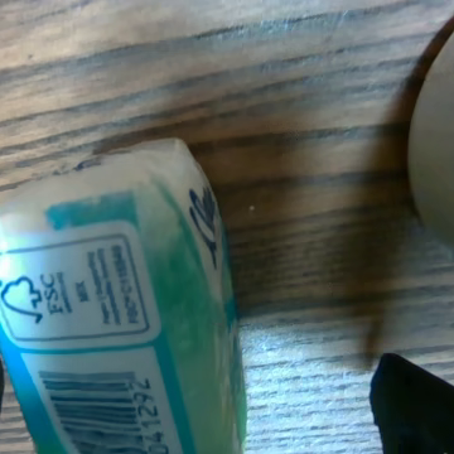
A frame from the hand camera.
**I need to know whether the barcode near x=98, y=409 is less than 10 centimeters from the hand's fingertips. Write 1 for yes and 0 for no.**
1

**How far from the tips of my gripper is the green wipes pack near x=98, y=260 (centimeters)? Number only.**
6.3

